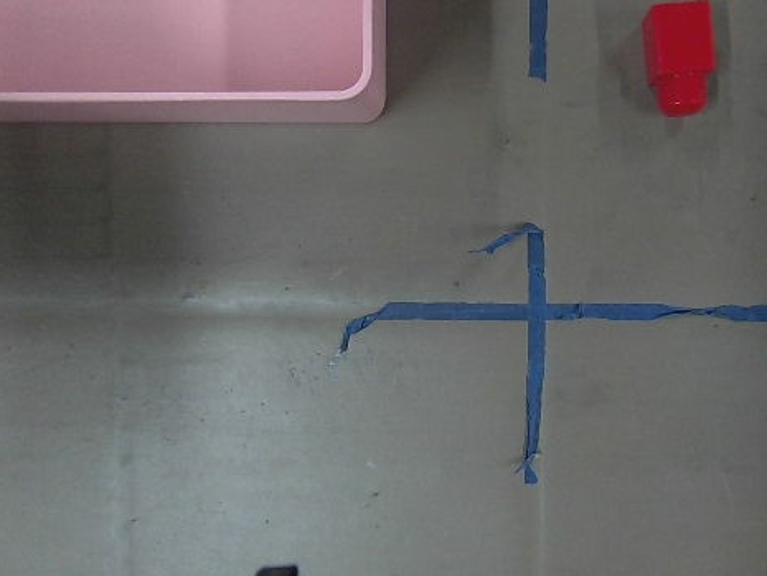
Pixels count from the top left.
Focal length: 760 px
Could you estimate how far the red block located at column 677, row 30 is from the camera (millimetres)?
Approximately 408 millimetres
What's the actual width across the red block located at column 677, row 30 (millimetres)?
Approximately 36 millimetres
